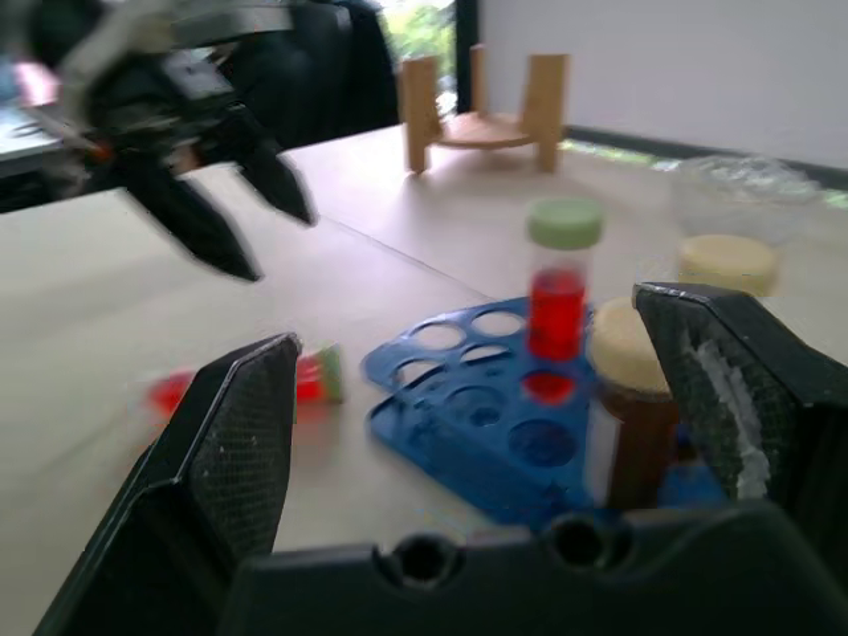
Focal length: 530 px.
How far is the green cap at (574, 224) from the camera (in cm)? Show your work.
Physical size ≈ 3.5 cm
Endpoints: (528, 224), (602, 224)
Apparent size = 602 − 528 = 74 px
Distance = focal length × physical size / apparent size = 530 × 3.5 / 74 = 25.1 cm
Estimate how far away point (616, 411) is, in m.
0.178
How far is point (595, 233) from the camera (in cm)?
24.6
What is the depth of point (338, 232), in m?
0.491
